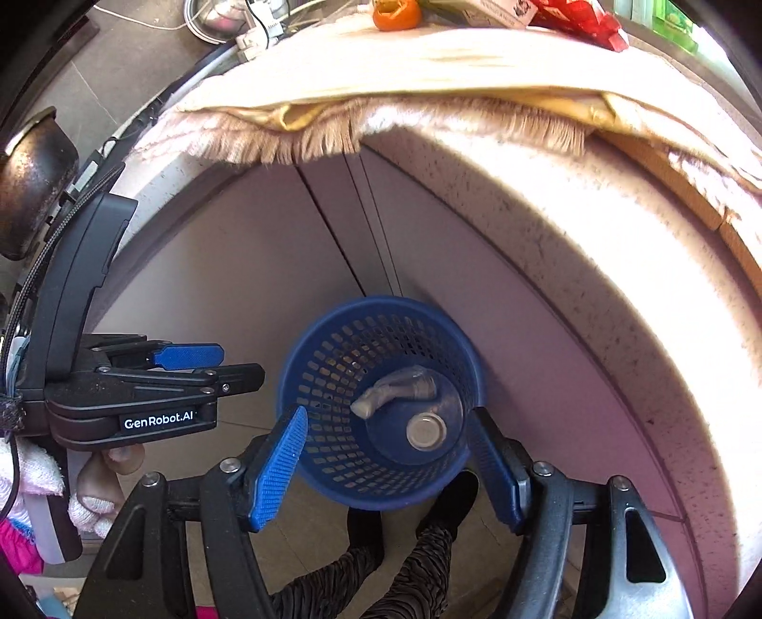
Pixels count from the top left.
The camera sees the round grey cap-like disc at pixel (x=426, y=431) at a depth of 488 millimetres.
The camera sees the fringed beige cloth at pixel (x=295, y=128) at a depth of 138 millimetres.
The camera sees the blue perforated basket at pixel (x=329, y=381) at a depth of 445 millimetres.
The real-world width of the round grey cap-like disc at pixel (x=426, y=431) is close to 70 millimetres.
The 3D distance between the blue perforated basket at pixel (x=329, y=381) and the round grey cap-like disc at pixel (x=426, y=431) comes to 190 millimetres.
